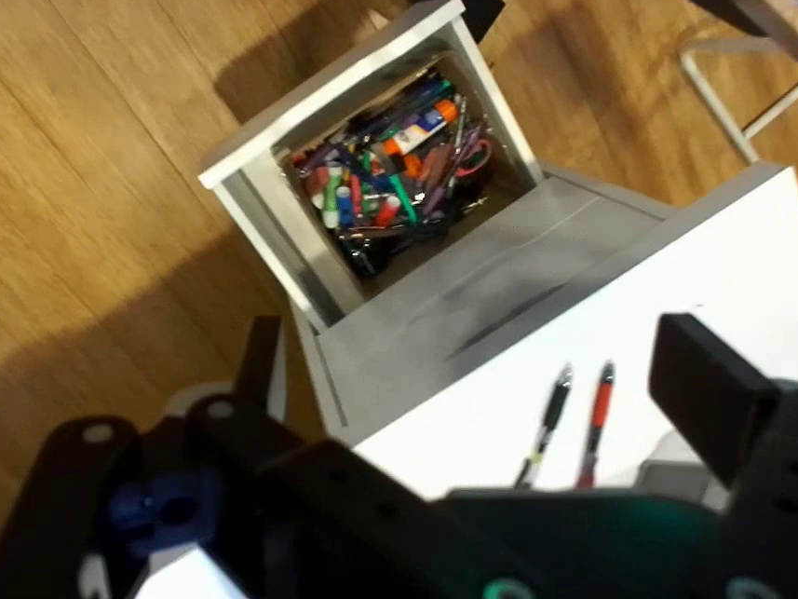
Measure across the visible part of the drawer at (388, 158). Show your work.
True span: about 32.8 cm
Edge pixels: (256, 249), (495, 85)
Span in pixels = sqrt((495 - 256)^2 + (249 - 85)^2) = 290 px
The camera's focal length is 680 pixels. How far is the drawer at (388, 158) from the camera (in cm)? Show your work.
Distance from the camera = focal length * true span / span in pixels = 680 * 32.8 / 290 = 76.9 cm
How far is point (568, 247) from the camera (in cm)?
64.4
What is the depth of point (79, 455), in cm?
10.2
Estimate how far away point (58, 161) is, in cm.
114.1
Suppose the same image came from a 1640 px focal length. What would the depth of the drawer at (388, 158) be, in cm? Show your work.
Distance from the camera = focal length * true span / span in pixels = 1640 * 32.8 / 290 = 185.5 cm
